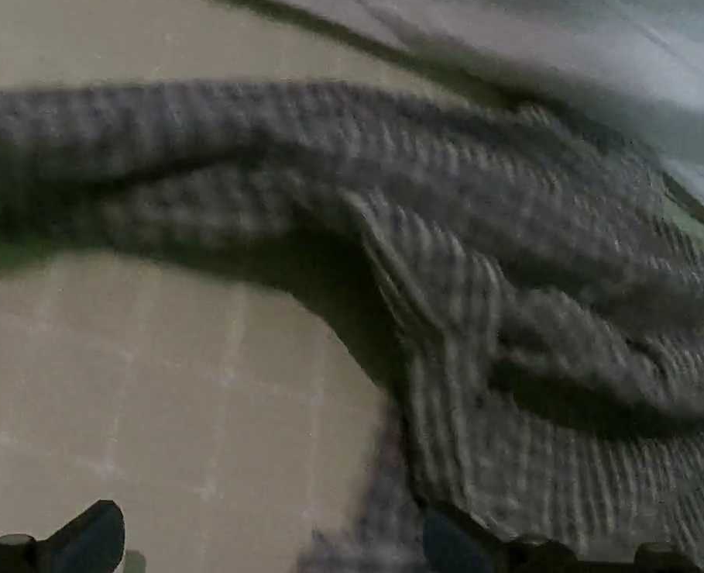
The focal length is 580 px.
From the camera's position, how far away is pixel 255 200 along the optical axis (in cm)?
23.9

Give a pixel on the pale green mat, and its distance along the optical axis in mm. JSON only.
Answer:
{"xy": [41, 398], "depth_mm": 171}

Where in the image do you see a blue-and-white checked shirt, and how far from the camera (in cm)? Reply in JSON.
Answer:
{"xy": [468, 214], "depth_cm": 26.8}

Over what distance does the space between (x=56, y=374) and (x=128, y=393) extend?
1.06 inches

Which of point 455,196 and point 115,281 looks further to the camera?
point 455,196

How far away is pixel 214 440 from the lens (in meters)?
0.191

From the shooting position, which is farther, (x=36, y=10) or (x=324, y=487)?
(x=36, y=10)

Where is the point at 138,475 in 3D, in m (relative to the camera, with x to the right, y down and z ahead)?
(-0.070, 0.062, 0.171)

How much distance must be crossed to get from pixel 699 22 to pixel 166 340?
54.2 centimetres

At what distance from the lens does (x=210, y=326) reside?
220 mm

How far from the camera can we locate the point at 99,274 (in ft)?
0.691

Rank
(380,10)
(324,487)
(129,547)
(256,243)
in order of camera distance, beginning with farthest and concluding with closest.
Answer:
(380,10) → (256,243) → (324,487) → (129,547)

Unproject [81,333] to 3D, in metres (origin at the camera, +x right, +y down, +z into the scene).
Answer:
(-0.099, 0.016, 0.193)

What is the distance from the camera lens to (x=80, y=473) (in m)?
0.163

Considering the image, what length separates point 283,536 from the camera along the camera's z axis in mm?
181

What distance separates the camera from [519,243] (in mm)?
276

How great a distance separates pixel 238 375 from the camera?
21.1 centimetres

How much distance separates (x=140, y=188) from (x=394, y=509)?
0.537ft

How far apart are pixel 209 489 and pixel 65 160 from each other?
0.134m
